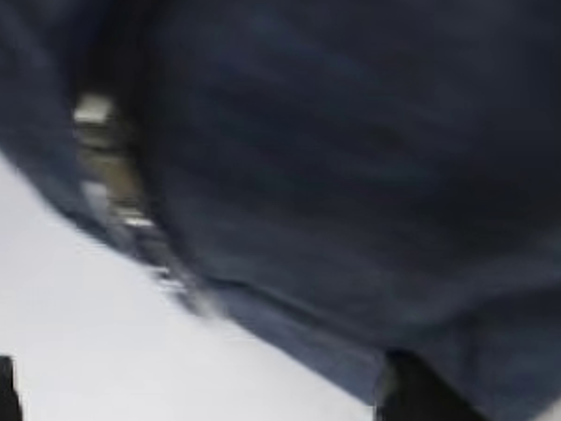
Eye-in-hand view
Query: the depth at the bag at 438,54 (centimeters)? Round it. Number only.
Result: 10
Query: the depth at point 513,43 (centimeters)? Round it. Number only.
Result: 9
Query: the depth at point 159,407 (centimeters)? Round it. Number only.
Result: 26
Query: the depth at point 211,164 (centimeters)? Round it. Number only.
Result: 12
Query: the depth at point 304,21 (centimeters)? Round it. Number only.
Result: 10
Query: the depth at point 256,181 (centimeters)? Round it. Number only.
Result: 12
